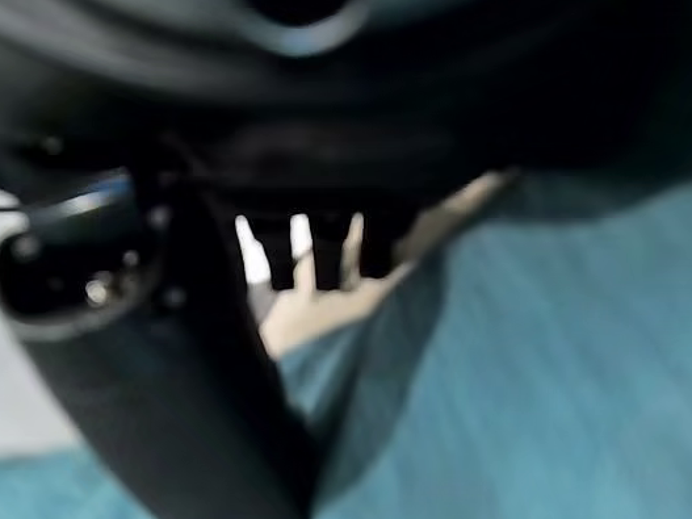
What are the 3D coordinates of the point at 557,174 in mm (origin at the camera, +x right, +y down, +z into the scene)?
(36, -14, 72)

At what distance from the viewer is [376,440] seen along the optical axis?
0.069 meters

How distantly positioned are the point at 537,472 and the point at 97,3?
7.2 centimetres

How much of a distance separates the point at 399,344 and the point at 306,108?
0.046 meters

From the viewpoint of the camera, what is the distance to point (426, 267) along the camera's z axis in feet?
0.277

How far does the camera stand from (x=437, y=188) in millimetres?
72

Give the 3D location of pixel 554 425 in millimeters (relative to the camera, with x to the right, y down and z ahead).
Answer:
(27, 22, 52)

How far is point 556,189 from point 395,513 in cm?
6.0

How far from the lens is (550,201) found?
0.072 meters

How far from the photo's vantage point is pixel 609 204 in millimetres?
65

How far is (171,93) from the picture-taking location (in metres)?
0.046

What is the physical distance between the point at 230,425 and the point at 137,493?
0.071 feet

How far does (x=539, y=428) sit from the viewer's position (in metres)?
0.053

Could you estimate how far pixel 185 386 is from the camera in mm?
58

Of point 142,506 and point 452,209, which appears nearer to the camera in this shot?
point 142,506

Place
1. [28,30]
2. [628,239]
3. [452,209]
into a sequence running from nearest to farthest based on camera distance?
[28,30] < [628,239] < [452,209]

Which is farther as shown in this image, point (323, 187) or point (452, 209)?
point (452, 209)
